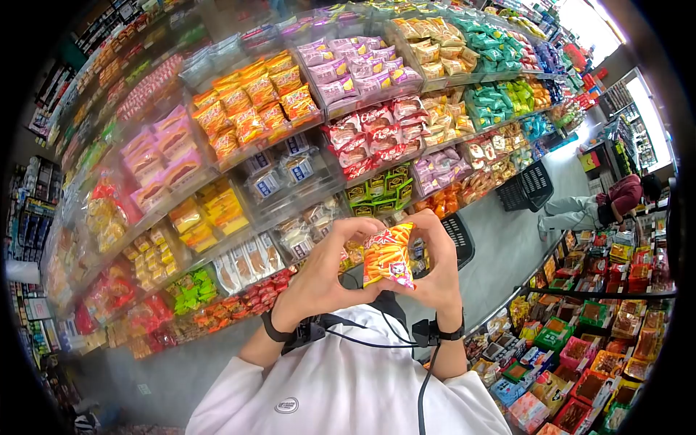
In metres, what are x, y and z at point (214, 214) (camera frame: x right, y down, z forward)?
(-0.419, -0.051, 0.650)

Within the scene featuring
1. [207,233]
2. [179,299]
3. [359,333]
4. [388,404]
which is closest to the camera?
[388,404]

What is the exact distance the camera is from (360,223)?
248mm

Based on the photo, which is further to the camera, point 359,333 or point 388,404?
point 359,333

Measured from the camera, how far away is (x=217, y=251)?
2.361ft

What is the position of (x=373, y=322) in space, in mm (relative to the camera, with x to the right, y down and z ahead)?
(78, 233, 530)

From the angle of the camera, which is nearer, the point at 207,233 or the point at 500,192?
the point at 207,233

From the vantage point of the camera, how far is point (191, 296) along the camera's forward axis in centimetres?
74.7

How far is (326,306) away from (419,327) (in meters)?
0.17

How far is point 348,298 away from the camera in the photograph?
26.5 cm

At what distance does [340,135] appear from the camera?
1.805 feet

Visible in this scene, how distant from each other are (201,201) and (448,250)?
2.389 feet

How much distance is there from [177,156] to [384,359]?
0.66 m

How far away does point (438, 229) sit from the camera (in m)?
0.26

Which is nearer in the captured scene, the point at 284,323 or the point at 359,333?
the point at 284,323

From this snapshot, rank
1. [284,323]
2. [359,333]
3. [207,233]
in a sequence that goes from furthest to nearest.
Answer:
[207,233], [359,333], [284,323]

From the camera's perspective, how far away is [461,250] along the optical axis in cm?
137.5

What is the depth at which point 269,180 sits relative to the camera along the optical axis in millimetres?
681

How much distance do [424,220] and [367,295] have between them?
11.4 cm

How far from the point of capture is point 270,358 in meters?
0.36

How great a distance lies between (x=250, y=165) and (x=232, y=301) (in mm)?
606

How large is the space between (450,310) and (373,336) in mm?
225

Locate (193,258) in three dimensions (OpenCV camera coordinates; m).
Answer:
(-0.559, 0.106, 0.703)
